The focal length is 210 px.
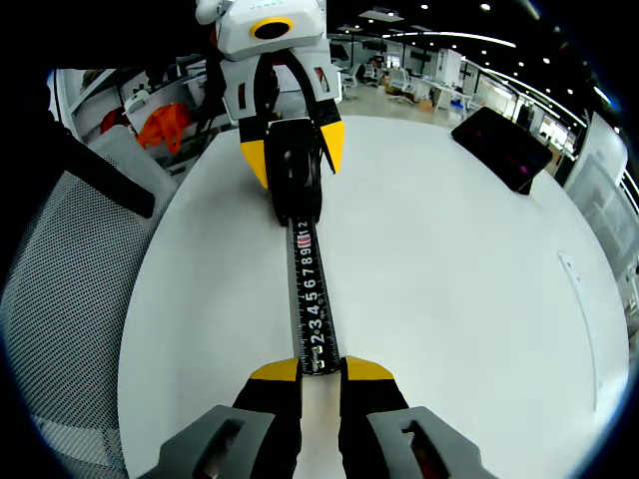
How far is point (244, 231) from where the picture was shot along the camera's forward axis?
203 millimetres

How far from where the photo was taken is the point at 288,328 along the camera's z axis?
0.143 meters

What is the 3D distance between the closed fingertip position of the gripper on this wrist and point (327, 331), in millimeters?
13

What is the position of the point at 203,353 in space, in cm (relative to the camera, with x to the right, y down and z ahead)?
(-8.9, 7.5, 12.8)

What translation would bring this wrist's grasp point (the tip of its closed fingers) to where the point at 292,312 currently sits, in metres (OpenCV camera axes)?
(-0.026, -0.018, 0.025)

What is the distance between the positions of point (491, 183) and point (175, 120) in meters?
1.192

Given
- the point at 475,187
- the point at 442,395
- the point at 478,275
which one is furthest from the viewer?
the point at 475,187

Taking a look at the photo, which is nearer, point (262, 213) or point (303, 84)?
point (303, 84)

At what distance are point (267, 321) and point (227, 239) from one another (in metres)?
0.097

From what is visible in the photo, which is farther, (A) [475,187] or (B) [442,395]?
(A) [475,187]

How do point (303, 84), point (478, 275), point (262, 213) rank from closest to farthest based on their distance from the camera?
point (303, 84) < point (478, 275) < point (262, 213)

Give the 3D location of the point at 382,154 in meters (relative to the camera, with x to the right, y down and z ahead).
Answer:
(0.094, -0.155, 0.295)

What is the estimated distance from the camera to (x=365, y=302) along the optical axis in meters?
0.154

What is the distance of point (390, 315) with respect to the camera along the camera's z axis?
0.481ft

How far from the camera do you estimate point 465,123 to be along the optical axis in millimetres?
354

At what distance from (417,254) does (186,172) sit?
147.7 cm

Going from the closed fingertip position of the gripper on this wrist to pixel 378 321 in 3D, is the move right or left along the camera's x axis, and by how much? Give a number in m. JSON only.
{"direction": "right", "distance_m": 0.037}

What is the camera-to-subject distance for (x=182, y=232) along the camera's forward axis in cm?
20.6

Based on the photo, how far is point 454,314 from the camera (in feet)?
0.469

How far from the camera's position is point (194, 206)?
9.27 inches

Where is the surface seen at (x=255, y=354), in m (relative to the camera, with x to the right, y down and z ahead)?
(-0.047, 0.070, 0.131)

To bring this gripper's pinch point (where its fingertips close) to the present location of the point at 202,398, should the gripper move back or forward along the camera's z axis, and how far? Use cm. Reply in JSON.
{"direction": "back", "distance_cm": 1.9}

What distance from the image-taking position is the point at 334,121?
15.9 cm

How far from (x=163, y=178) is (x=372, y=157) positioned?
0.331 meters

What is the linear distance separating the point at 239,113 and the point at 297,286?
0.511ft

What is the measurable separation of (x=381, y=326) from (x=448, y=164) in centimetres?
30.4
